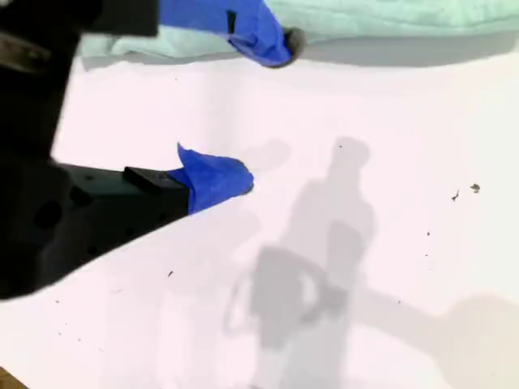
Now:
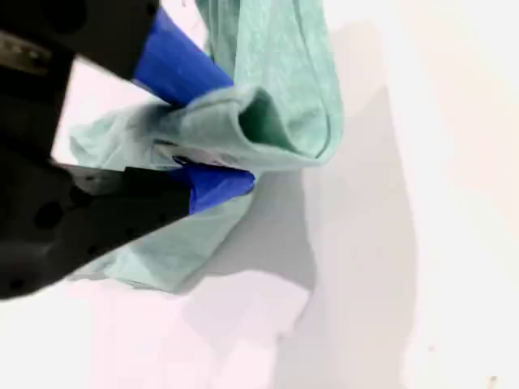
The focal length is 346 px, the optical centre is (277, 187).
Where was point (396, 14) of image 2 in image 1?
out of view
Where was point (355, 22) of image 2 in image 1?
out of view
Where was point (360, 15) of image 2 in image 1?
out of view
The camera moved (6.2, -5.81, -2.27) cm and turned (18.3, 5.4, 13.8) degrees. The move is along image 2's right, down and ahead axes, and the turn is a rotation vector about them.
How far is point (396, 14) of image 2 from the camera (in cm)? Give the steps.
In image 1: out of view, so can't triangulate
Depth by eye ~ 18.9 cm
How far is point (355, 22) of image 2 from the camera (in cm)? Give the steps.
In image 1: out of view, so can't triangulate
Depth by eye ~ 20.2 cm
